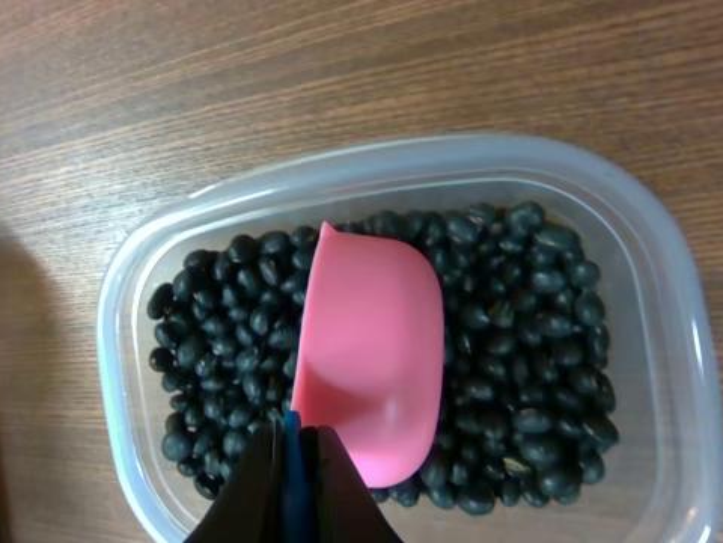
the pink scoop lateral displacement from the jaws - right by 1.8 cm
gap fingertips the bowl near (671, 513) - 8.4 cm
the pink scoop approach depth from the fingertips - 3.1 cm
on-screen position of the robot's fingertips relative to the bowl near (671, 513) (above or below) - above
